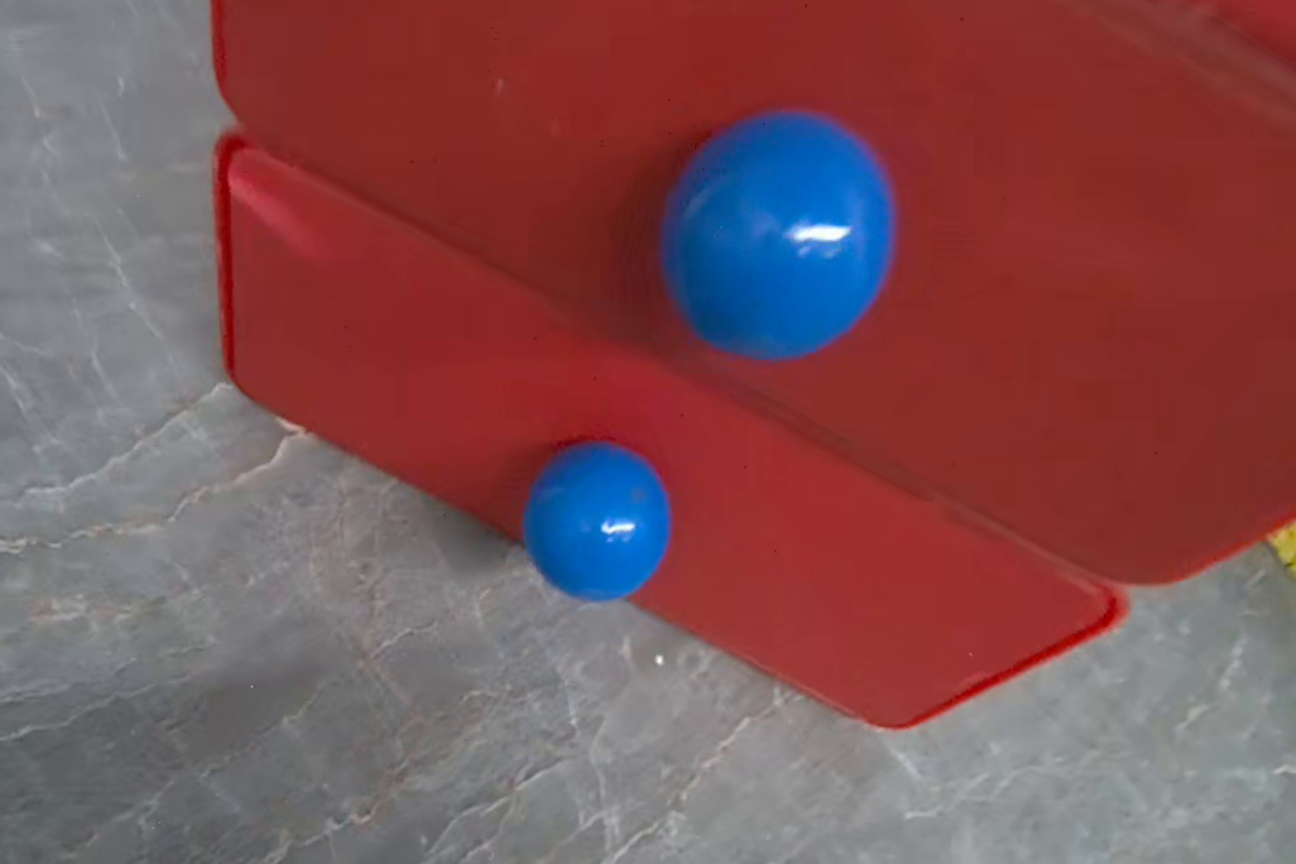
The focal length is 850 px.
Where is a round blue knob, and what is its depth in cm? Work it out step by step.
Pixel: (777, 216)
Edges: (663, 236), (892, 236)
Size in pixels = 892 - 663 = 229 px
Actual size ~ 2.9 cm
Distance = focal length * actual size / size in pixels = 850 * 2.9 / 229 = 10.8 cm
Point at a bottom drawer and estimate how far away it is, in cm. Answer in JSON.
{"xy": [390, 342], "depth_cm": 17.7}
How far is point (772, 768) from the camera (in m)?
0.202
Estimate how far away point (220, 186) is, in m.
0.164
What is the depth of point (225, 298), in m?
0.187
